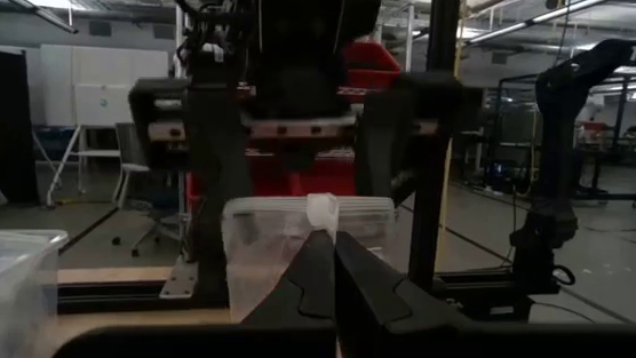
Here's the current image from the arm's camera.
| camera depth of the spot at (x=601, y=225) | 4.25 m |
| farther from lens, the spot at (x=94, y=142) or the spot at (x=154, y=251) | the spot at (x=94, y=142) |
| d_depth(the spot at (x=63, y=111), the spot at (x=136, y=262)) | 1.50 m |
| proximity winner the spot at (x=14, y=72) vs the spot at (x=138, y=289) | the spot at (x=138, y=289) |
